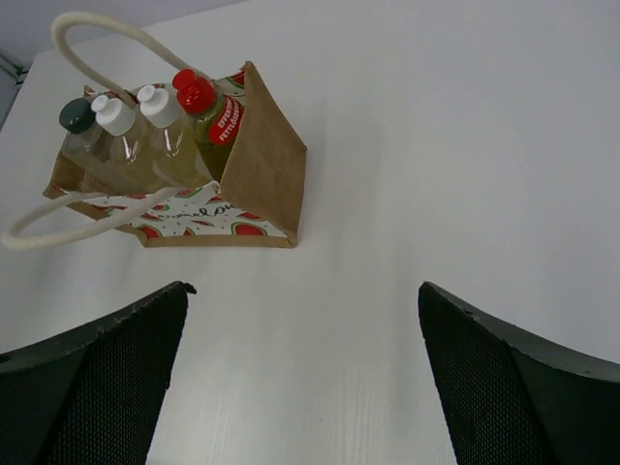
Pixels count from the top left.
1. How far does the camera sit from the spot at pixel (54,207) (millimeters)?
343 millimeters
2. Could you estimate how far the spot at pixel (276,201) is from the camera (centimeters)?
40.3 centimeters
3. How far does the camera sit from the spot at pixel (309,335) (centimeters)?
39.7 centimeters
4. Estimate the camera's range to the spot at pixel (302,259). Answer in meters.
0.432 meters
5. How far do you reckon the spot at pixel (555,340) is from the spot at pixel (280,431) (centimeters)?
26.7 centimeters
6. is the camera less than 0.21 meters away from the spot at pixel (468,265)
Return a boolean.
False
